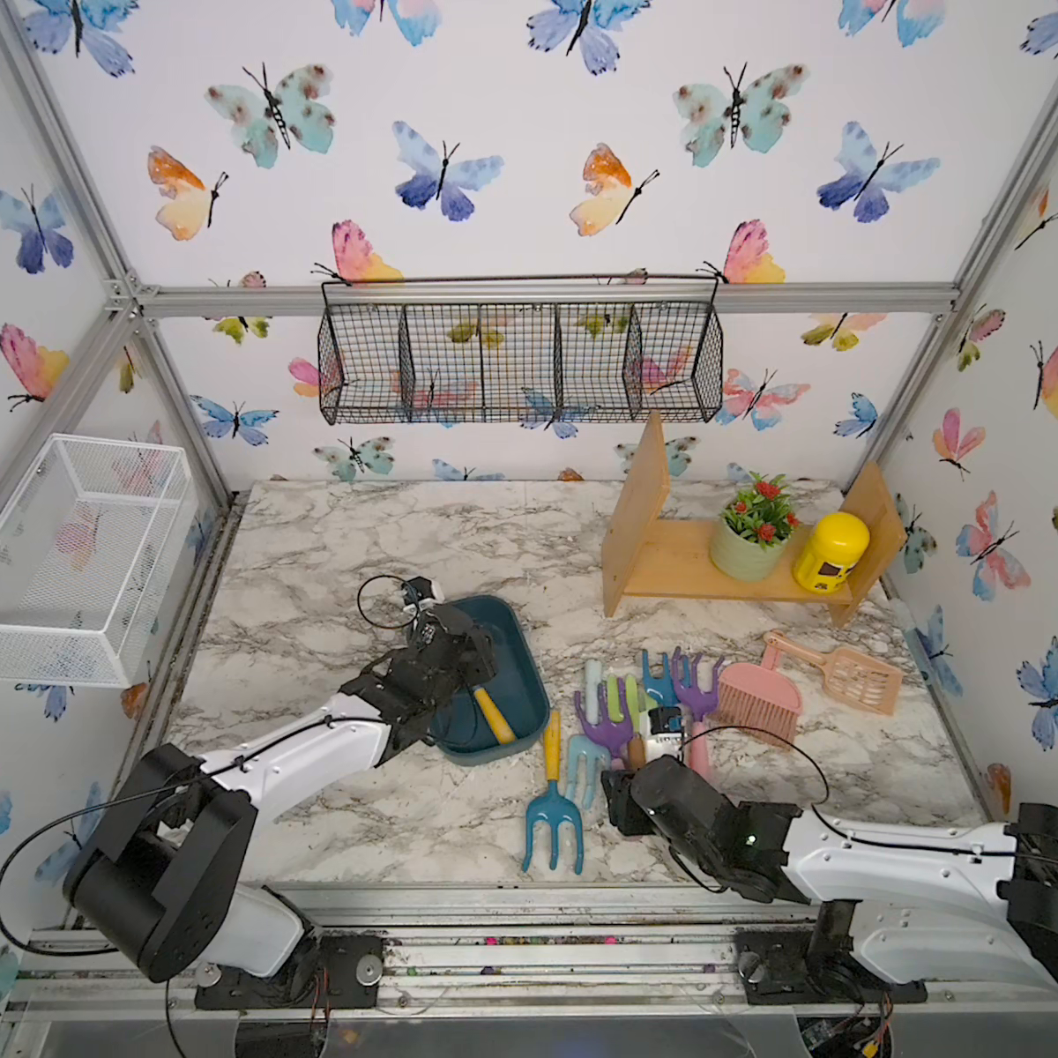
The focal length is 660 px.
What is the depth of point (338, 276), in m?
0.96
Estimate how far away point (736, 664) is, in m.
1.01
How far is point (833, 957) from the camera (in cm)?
65.2
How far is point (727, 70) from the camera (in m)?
0.77
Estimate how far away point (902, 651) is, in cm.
102.2
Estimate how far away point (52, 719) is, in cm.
82.9
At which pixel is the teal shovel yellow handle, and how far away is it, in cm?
(503, 733), 91.3 cm
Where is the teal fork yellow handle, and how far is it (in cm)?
(554, 811), 85.2 cm
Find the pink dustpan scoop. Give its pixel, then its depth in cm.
(875, 686), 98.2 cm
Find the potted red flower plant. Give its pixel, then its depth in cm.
(756, 527), 92.1 cm
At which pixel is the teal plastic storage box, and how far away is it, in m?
(519, 689), 0.966 m
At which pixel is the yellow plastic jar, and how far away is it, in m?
(840, 540), 0.923 m
